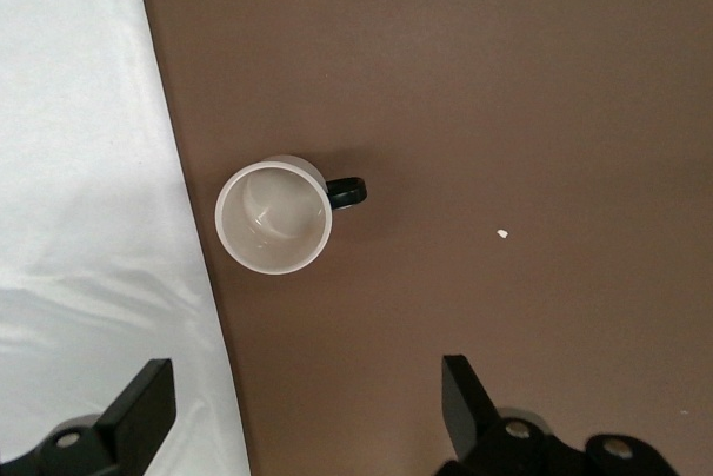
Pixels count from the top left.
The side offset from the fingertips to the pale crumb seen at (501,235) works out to 17.9 cm to the right.
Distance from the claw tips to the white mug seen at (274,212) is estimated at 30.3 cm.
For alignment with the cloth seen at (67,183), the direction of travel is left.
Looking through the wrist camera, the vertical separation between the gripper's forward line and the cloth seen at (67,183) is 4.0 cm up.
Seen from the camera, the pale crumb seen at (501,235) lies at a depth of 46.1 cm.
